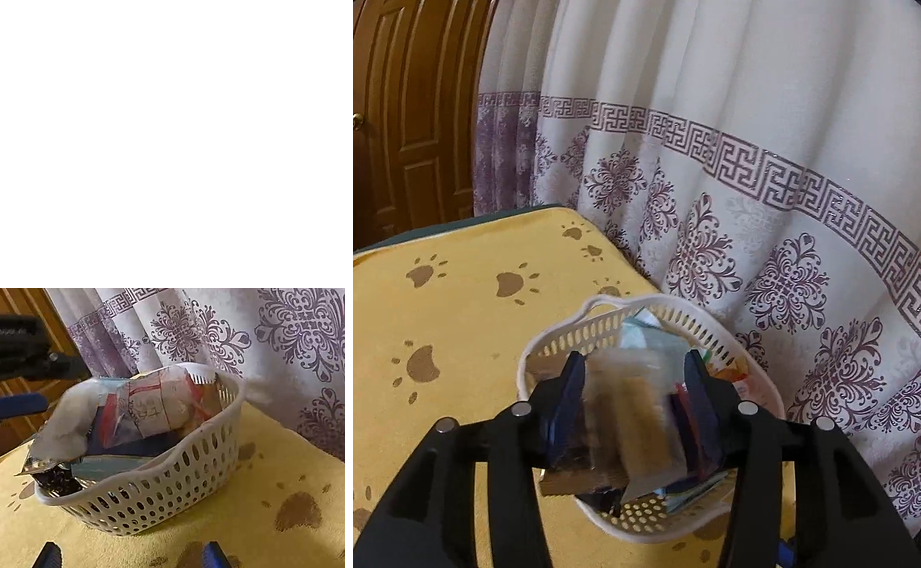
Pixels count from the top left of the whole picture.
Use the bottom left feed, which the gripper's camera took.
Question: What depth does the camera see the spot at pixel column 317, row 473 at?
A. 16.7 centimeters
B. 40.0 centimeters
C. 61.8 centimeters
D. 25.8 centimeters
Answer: A. 16.7 centimeters

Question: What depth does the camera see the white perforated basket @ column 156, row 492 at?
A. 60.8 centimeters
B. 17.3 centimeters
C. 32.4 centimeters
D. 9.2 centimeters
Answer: B. 17.3 centimeters

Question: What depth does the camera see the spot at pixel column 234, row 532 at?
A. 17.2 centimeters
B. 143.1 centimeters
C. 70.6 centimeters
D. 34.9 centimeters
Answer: A. 17.2 centimeters

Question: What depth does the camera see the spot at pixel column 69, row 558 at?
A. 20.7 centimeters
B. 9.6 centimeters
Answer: A. 20.7 centimeters

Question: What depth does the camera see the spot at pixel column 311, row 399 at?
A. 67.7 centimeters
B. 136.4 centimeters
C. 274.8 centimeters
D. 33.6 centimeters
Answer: D. 33.6 centimeters

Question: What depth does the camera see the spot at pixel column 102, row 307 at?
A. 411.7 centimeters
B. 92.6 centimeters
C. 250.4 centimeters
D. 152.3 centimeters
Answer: B. 92.6 centimeters

